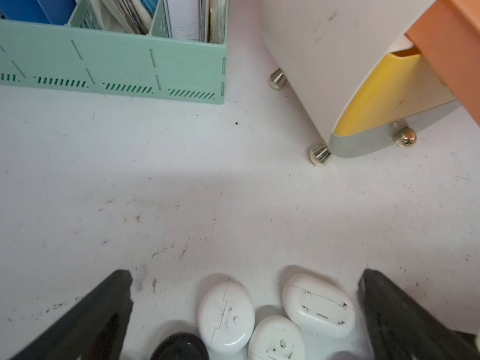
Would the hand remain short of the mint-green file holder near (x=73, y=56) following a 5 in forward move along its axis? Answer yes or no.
Yes.
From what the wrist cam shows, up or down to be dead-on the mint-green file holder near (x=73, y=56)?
Move up in the image.
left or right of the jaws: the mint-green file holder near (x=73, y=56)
Pretty sure it's left.
